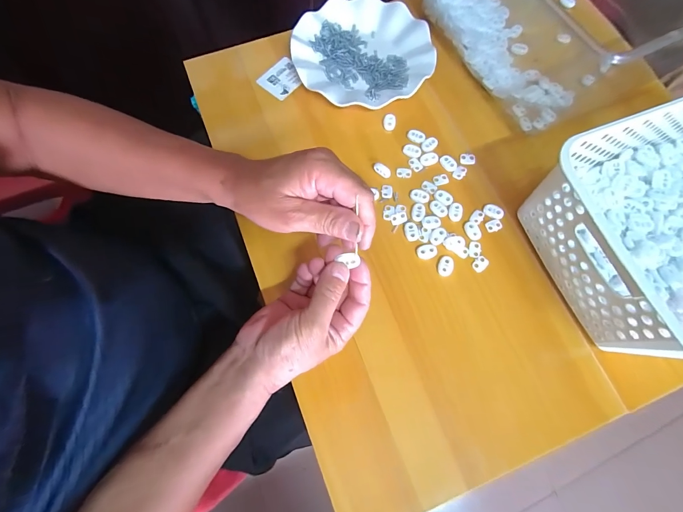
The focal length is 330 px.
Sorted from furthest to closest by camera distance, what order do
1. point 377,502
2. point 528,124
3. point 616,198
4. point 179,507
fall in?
point 528,124 > point 616,198 > point 377,502 > point 179,507

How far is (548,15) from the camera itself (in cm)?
46.2

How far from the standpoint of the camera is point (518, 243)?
0.380 metres

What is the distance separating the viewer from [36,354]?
0.235 m

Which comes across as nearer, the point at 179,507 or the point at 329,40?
the point at 179,507

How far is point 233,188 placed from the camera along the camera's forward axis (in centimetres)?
26.4

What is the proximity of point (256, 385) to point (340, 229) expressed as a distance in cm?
14.0

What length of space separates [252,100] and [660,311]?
0.863 meters

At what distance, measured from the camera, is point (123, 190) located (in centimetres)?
32.2

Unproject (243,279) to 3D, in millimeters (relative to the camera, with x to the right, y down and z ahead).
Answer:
(-135, 32, 453)

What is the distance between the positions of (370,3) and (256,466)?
63.6cm

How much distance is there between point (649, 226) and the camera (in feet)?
1.068

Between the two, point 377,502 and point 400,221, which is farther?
point 400,221

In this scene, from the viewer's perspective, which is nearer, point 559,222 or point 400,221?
point 559,222

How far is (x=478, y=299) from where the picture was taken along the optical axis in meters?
0.361

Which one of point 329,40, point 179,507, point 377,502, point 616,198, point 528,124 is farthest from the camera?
point 329,40

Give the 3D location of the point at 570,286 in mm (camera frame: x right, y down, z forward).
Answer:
(231, 31, 332)

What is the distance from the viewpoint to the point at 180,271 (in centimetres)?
41.2

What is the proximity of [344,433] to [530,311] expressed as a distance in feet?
0.787

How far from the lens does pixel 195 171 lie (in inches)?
10.71

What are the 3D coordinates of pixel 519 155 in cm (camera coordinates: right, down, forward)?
(22.4, -12.7, 41.5)

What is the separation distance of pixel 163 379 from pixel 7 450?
155 mm

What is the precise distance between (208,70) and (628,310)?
0.865 metres
